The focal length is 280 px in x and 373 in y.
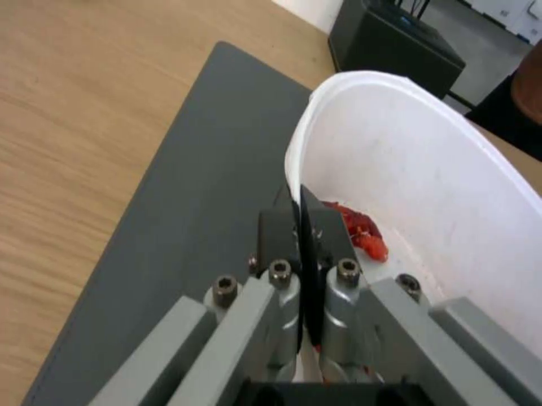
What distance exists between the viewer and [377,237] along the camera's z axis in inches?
9.32

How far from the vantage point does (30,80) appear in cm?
22.7

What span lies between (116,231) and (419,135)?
0.24m

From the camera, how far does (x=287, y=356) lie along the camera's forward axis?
9.7cm

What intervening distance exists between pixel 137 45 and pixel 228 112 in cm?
12.0

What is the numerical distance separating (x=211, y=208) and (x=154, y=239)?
0.05 m

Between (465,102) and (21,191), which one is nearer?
(21,191)

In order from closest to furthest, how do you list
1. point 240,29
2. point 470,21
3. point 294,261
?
1. point 294,261
2. point 240,29
3. point 470,21

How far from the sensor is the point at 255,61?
394 mm

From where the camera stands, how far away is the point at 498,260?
21.0cm

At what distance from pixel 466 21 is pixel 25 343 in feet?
10.59

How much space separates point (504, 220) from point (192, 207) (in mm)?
243

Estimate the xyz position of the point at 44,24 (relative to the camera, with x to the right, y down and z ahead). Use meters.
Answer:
(-0.224, -0.134, 0.270)

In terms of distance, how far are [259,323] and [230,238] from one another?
149 mm

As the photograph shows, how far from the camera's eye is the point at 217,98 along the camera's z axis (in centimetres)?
31.1

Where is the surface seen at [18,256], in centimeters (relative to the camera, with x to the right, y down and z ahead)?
(-14.8, 2.3, 15.9)

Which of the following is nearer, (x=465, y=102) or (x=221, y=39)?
(x=221, y=39)

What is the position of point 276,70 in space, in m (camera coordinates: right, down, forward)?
(0.010, -0.150, 0.407)

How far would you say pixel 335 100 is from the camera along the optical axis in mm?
200

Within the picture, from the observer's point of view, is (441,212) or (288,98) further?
(288,98)

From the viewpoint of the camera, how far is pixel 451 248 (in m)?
0.23

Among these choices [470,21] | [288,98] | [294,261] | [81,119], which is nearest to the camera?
[294,261]

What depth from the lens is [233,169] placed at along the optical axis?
262 millimetres
